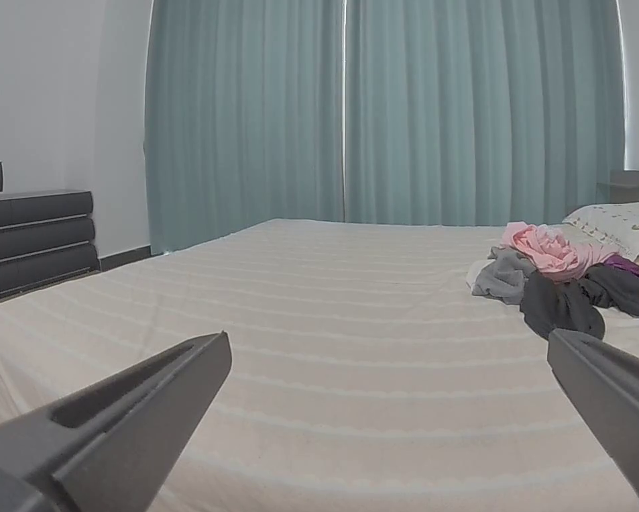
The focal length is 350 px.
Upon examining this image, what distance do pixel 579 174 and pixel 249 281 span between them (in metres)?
1.829

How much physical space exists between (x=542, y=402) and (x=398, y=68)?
1865 mm

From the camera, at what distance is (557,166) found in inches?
63.44

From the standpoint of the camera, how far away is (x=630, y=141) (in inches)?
53.12

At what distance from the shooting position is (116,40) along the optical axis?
2.079 m

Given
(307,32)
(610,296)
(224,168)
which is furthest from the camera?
(224,168)

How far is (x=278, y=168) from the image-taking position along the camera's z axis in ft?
7.150

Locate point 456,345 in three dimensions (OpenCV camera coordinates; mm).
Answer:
(230, 164, 580)

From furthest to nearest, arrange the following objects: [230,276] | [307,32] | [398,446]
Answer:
[307,32], [230,276], [398,446]

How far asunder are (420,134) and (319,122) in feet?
2.031

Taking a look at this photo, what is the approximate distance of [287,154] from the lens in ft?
6.999

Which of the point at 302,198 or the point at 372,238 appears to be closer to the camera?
the point at 372,238

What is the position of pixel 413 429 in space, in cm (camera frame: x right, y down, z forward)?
(10.6, 21.8, 41.2)

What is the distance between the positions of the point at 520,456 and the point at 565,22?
2154 mm

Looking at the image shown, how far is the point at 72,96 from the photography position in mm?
2093

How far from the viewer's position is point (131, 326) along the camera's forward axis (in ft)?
2.256

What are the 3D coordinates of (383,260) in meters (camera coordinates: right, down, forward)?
(0.203, 0.018, 1.107)

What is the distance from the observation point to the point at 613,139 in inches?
57.14

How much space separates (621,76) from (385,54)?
1425 mm

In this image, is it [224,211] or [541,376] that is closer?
[541,376]

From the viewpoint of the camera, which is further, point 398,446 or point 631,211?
point 631,211

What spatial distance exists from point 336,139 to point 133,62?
68.80 inches

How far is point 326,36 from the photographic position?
1.847 meters
